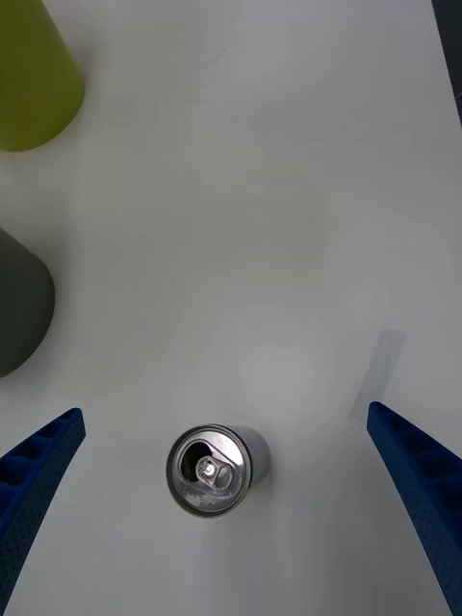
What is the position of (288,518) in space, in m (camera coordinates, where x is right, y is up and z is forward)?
(0.047, -0.168, 0.303)

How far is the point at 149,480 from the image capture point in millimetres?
333

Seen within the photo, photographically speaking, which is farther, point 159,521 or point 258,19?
point 258,19

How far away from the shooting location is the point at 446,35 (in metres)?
0.41

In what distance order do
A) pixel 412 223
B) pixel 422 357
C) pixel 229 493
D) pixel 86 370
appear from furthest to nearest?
pixel 86 370
pixel 412 223
pixel 422 357
pixel 229 493

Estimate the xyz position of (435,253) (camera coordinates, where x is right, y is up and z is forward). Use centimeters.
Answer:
(18.6, 5.1, 34.1)

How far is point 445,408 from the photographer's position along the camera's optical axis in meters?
0.30

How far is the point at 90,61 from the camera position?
0.51m

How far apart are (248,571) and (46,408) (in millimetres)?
239

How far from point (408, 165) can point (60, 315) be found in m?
0.39

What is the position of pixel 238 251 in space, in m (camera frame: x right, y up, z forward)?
(0.009, 0.059, 0.382)

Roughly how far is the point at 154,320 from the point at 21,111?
0.987ft

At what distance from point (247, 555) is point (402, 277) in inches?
10.62

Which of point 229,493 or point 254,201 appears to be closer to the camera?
point 229,493

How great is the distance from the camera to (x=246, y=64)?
452mm

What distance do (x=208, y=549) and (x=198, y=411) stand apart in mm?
110

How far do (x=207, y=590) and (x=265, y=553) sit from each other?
0.06m

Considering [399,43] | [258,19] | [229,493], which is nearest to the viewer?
[229,493]

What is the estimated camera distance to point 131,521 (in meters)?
0.33

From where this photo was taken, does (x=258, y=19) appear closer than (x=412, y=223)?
No

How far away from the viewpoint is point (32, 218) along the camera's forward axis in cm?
45.2

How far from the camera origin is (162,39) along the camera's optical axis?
0.49 metres

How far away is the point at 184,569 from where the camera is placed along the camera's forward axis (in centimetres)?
30.7
